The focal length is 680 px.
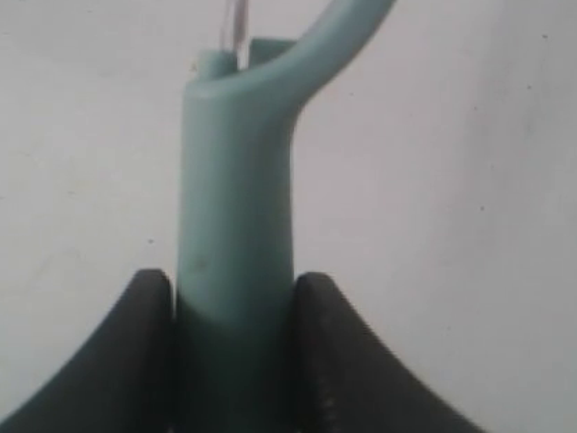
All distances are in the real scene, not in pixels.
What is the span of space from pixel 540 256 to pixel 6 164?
190mm

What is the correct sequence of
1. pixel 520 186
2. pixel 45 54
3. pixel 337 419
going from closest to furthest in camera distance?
pixel 337 419 < pixel 45 54 < pixel 520 186

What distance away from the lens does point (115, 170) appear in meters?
0.233

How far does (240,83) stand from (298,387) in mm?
48

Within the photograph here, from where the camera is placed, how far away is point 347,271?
0.809ft

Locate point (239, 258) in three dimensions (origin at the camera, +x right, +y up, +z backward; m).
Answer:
(-0.008, -0.007, -0.108)

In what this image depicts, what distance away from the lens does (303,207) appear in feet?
0.797

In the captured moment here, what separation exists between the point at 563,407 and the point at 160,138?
0.562 feet

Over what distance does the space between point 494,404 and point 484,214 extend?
6.7 cm

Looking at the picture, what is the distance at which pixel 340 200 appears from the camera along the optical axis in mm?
244

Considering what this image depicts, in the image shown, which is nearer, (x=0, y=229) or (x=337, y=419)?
(x=337, y=419)

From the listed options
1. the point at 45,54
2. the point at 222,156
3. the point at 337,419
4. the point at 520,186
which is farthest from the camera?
the point at 520,186

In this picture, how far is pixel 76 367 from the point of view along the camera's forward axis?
0.091 m

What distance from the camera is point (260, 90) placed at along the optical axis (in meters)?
0.105

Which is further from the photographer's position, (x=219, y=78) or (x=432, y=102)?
(x=432, y=102)

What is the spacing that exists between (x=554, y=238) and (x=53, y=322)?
179mm

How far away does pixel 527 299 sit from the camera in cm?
25.5

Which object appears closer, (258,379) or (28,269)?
(258,379)

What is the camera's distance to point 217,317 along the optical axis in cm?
10.9

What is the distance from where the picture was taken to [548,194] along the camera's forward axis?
0.253 meters

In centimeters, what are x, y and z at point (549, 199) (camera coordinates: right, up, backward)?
(9.2, 0.7, -25.3)

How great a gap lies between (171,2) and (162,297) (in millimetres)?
150

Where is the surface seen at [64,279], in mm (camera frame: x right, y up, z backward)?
(-78, -22, -235)
